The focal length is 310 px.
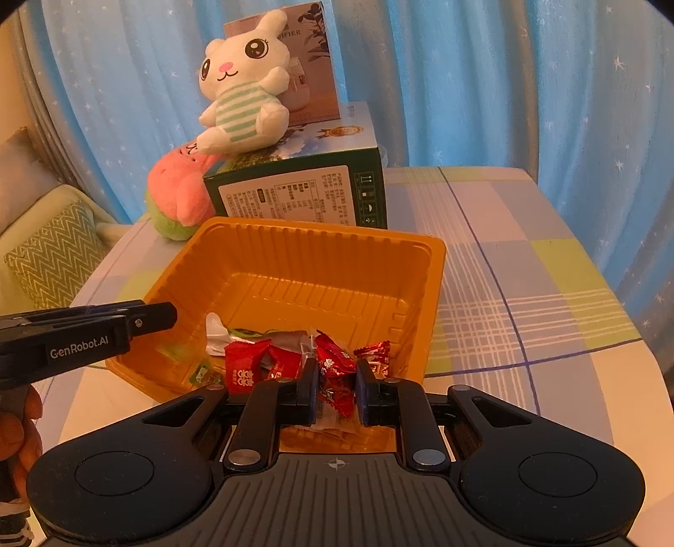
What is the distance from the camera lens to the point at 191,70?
549 mm

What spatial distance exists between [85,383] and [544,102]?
0.859 m

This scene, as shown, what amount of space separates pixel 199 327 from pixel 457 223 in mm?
350

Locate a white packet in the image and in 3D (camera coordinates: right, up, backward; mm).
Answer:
(217, 335), at (-115, -42, -285)

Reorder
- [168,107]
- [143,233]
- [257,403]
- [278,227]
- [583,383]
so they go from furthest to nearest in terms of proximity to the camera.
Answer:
[168,107], [143,233], [278,227], [583,383], [257,403]

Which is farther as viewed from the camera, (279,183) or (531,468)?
(279,183)

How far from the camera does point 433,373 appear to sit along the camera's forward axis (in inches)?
10.19

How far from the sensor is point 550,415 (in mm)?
206

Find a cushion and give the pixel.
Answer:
(51, 261)

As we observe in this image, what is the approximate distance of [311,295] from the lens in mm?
336

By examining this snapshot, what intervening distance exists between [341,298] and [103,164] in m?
1.236

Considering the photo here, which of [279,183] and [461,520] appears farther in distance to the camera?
[279,183]

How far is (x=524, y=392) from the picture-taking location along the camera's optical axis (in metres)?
0.227

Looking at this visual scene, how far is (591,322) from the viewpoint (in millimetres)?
252

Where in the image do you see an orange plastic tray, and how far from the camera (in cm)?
[320,253], 31.6 cm

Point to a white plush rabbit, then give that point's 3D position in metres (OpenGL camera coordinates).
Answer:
(242, 97), at (-0.105, 0.216, -0.291)

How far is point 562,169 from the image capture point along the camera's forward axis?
51.3 cm

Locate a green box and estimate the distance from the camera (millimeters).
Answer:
(303, 189), 335 millimeters

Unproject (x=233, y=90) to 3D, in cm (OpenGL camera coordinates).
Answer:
(-11.8, 22.7, -28.9)

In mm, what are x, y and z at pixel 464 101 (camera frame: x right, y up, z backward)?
(256, 383, -514)

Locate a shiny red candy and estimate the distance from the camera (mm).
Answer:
(335, 370), 132 mm

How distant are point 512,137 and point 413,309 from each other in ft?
1.478

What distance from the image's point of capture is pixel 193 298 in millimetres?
328
